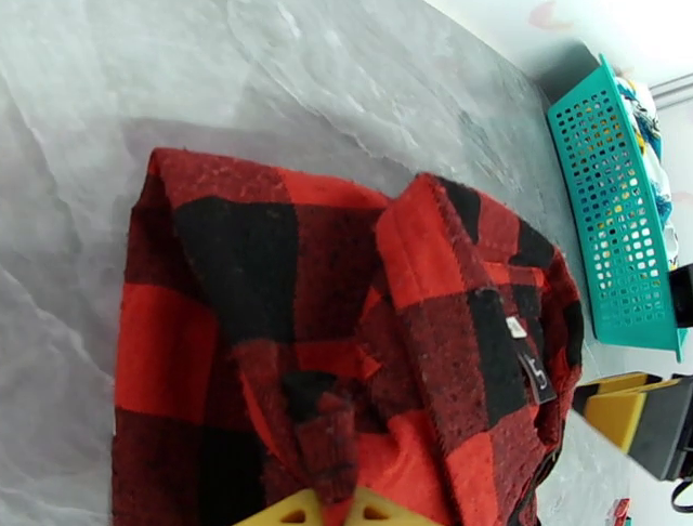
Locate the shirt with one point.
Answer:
(327, 353)

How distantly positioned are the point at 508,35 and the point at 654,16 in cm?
19.6

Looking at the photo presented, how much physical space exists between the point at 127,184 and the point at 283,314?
2.69 inches

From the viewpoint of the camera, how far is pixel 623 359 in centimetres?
53.3

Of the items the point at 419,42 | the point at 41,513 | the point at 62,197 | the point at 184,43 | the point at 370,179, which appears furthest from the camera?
the point at 419,42

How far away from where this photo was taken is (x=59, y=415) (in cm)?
10.5

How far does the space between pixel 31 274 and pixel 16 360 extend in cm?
2.6

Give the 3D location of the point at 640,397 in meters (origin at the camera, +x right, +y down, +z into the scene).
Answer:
(0.161, 0.071, 0.200)

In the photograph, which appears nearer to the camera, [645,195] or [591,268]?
[645,195]

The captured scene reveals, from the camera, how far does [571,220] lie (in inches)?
17.87

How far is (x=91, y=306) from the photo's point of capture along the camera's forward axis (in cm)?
12.1

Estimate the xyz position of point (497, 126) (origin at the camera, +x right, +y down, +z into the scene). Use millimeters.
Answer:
(129, -118, 362)

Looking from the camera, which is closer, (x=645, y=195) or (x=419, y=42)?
(x=419, y=42)

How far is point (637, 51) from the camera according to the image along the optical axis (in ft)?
1.444

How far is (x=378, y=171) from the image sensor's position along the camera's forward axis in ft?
0.754

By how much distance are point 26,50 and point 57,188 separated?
5.8cm

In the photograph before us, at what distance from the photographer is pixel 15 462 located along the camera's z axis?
91 mm

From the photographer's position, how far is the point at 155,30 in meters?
0.155
